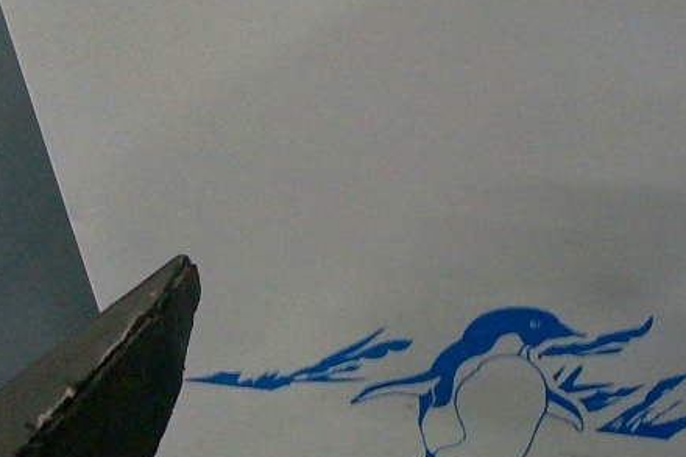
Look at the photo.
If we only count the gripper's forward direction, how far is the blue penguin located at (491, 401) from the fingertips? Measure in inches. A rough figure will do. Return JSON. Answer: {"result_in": 4}
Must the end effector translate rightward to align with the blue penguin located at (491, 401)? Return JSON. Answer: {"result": true}
